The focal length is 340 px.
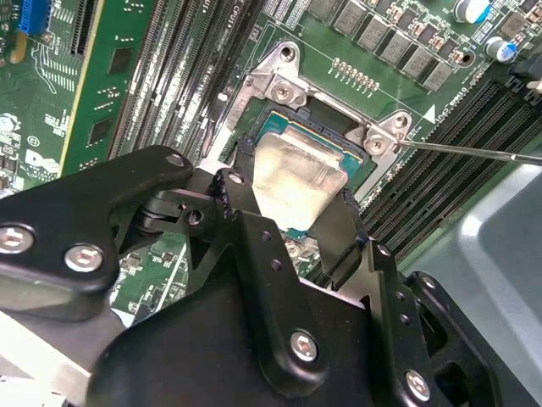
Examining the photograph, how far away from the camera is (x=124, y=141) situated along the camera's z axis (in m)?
0.15

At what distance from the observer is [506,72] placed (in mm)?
125

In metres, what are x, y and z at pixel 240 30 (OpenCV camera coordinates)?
(-0.011, -0.063, 0.123)

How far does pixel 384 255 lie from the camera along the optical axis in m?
0.12

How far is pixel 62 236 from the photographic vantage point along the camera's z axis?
0.06 m

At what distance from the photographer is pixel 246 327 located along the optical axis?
68 mm

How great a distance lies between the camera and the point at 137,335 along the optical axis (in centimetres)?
5.7

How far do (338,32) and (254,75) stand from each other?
0.114 ft

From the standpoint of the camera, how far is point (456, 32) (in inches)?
4.83

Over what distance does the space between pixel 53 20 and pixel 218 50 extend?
6.1 cm

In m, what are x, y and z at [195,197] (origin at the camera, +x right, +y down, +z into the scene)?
(-0.023, -0.001, 0.102)

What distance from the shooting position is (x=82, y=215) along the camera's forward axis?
6.8 cm

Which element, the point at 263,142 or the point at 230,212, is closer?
the point at 230,212

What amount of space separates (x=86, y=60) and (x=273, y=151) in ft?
0.24

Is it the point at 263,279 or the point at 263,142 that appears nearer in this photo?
the point at 263,279

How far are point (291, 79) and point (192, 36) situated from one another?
4.0 cm

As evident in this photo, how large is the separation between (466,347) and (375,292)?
2.8cm

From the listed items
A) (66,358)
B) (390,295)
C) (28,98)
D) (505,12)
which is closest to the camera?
(66,358)

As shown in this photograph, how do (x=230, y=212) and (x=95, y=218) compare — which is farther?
(x=230, y=212)

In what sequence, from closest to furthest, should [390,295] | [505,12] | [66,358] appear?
[66,358] → [390,295] → [505,12]

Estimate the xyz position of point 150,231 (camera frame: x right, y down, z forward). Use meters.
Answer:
(-0.035, 0.008, 0.098)

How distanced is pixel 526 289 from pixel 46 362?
16.1 centimetres

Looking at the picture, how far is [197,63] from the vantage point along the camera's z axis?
0.425 feet
